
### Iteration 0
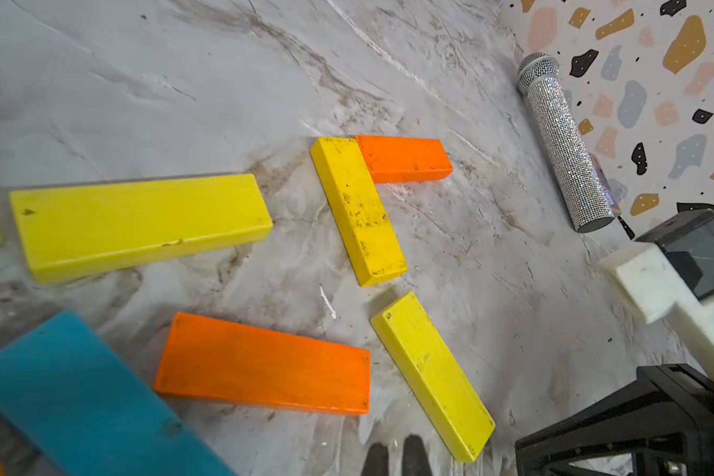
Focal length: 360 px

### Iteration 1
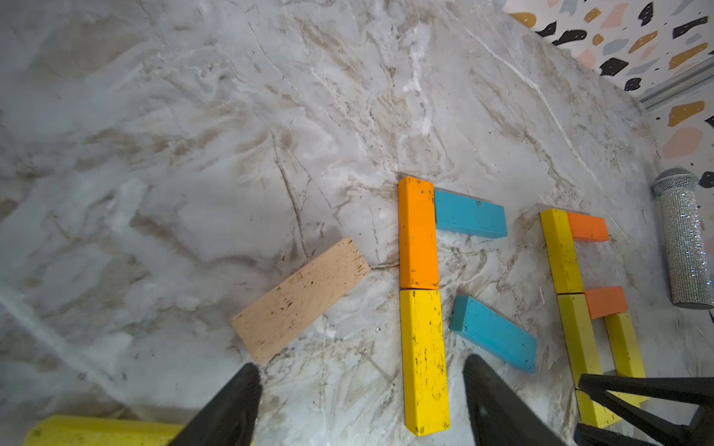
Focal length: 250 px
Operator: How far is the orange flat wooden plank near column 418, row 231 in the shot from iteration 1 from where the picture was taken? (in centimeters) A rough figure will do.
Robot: Its depth is about 20 centimetres.
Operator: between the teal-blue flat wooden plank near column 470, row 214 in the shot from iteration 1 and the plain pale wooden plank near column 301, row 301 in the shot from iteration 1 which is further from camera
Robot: That's the teal-blue flat wooden plank.
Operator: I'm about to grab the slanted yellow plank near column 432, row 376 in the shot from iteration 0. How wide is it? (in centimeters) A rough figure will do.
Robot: About 3 centimetres.
